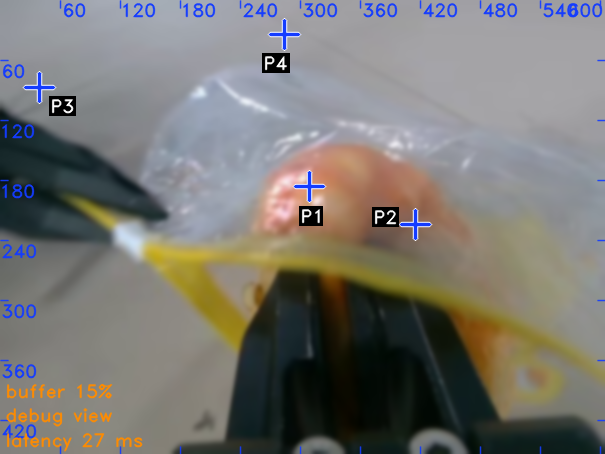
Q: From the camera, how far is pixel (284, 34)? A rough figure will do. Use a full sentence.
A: The distance between the lens and pixel (284, 34) is 0.33 metres.
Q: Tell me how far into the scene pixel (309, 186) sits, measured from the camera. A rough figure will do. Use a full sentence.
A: Pixel (309, 186) sits 0.09 metres from the camera.
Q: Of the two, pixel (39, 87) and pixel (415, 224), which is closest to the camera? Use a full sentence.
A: Of pixel (39, 87) and pixel (415, 224), the lower depth value goes to pixel (415, 224).
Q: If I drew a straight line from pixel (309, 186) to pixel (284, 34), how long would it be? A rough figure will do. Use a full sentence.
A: As the crow flies, pixel (309, 186) to pixel (284, 34) is 0.29 metres.
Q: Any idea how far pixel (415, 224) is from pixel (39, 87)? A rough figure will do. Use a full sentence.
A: As the crow flies, pixel (415, 224) to pixel (39, 87) is 0.37 metres.
